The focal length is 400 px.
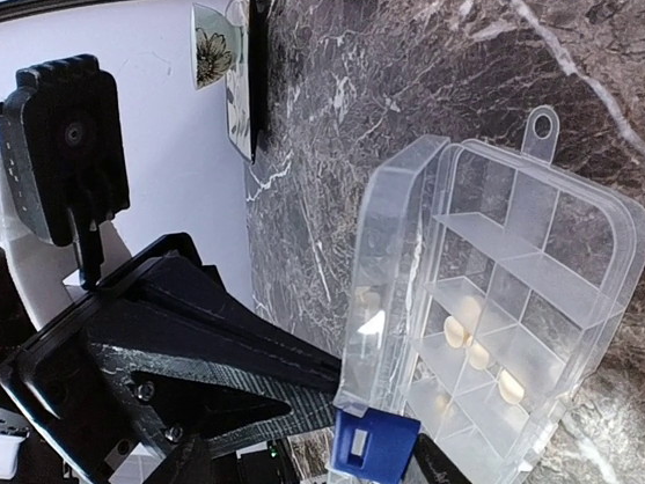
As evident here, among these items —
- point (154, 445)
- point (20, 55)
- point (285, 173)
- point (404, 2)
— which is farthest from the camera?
point (20, 55)

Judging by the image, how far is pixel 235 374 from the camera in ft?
0.329

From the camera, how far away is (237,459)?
530 mm

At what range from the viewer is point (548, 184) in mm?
98

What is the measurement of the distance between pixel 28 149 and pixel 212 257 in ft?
1.923

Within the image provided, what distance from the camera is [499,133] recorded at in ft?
0.374

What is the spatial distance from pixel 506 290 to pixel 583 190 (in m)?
0.042

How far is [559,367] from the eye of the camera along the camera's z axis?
9.7 centimetres

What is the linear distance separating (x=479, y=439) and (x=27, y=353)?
6.41 inches

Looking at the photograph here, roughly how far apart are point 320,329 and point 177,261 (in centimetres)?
19.7

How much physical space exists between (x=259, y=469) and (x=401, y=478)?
21.07 inches

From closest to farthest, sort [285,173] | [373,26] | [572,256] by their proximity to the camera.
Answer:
[572,256] < [373,26] < [285,173]

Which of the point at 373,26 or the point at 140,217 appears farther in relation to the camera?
the point at 140,217

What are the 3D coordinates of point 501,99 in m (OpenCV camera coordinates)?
(0.056, -0.045, 0.110)

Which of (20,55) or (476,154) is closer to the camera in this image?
(476,154)

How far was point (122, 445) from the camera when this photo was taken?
123mm

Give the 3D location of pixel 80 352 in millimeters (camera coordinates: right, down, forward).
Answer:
(-75, 34, 104)

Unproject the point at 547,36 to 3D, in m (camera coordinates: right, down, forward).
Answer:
(0.062, -0.057, 0.088)

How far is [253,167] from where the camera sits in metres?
0.522

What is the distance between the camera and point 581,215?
0.088 metres

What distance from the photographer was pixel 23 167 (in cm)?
8.6

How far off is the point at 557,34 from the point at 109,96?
129 mm

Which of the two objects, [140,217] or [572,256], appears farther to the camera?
[140,217]
